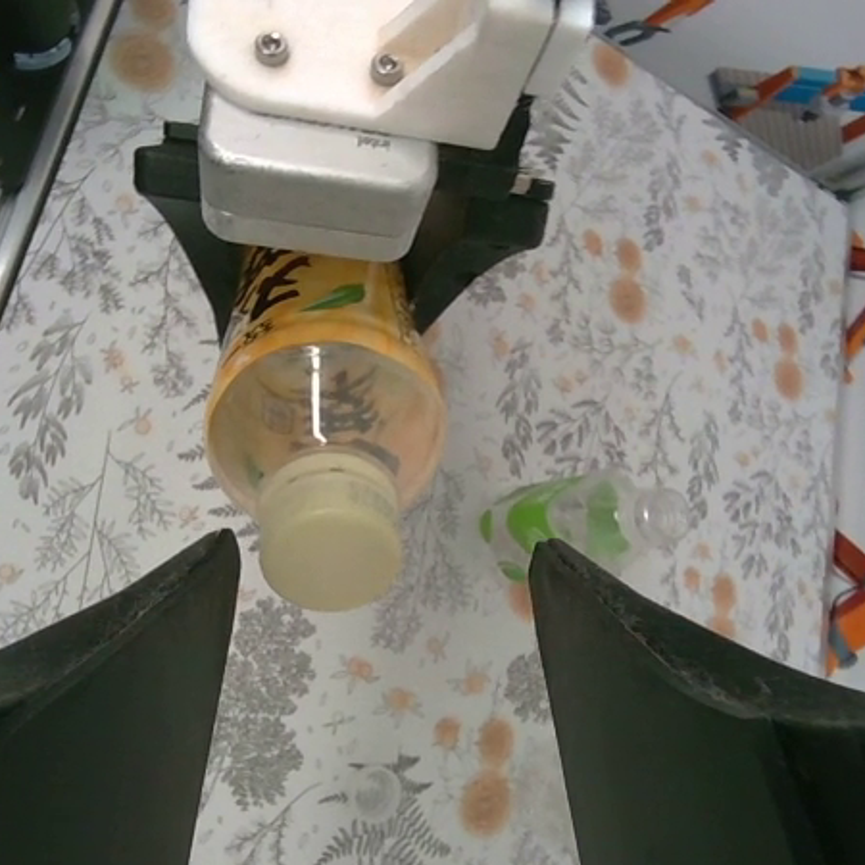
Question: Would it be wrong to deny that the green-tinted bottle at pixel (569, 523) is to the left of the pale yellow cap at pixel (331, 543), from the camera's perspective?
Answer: No

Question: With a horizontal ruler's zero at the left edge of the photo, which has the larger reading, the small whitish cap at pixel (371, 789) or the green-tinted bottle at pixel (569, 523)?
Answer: The green-tinted bottle

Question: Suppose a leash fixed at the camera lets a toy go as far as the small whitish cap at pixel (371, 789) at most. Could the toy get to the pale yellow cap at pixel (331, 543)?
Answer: Yes

